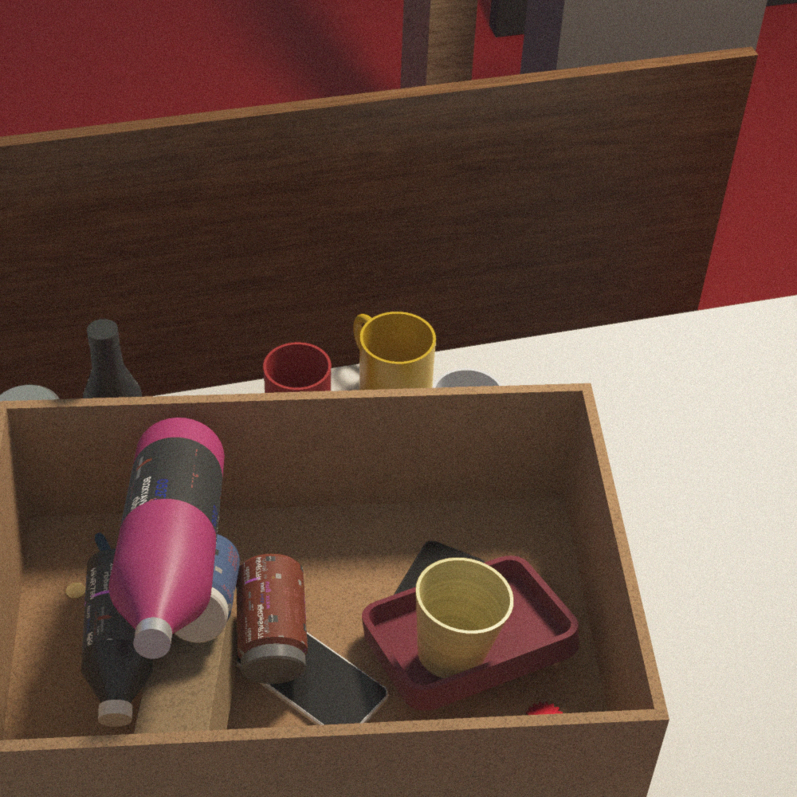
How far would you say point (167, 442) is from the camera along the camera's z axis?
4.690ft

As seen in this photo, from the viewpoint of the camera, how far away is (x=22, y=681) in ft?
4.772

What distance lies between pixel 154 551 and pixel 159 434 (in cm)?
20.9

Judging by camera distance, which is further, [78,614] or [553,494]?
[553,494]

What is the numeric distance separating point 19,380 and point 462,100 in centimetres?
70.9

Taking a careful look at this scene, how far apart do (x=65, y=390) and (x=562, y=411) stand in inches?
32.38

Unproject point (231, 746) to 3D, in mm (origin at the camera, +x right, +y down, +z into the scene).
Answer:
(-138, 287, 1232)

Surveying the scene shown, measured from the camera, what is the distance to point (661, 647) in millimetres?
1510

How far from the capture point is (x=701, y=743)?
143.3 centimetres

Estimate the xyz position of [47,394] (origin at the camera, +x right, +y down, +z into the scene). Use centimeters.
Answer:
(-37.1, -0.4, 157.8)

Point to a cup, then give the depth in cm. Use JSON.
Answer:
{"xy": [459, 607], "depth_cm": 144.5}

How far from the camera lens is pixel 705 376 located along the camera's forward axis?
1788mm

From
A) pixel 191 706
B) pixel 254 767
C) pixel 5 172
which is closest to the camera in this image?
pixel 254 767

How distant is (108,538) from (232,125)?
21.77 inches

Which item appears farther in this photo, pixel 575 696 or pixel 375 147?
pixel 375 147

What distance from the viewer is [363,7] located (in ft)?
12.990

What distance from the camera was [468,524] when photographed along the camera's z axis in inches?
63.44

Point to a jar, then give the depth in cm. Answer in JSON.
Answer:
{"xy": [271, 618], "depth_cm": 142.1}

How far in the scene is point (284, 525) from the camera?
1602mm
